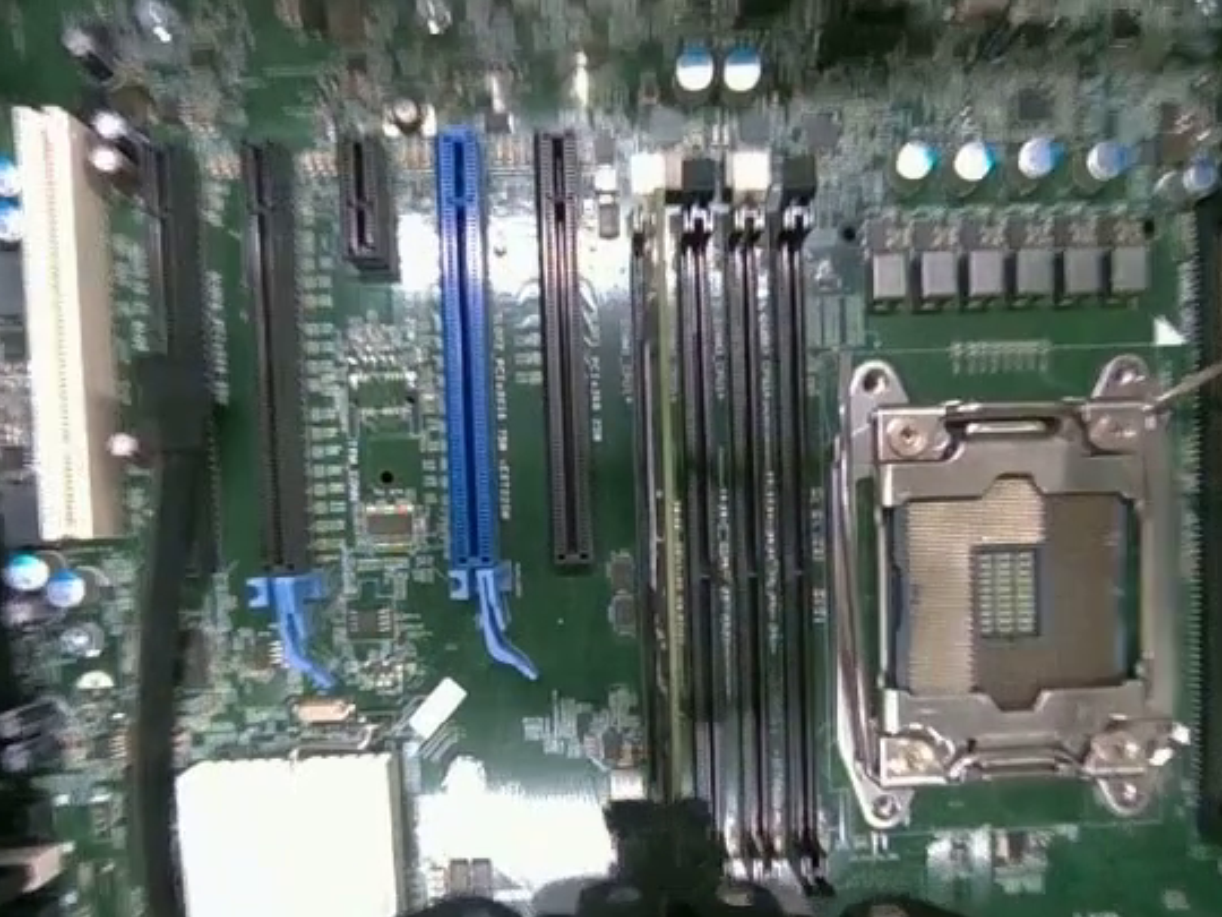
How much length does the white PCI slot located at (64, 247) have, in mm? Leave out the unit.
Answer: 86
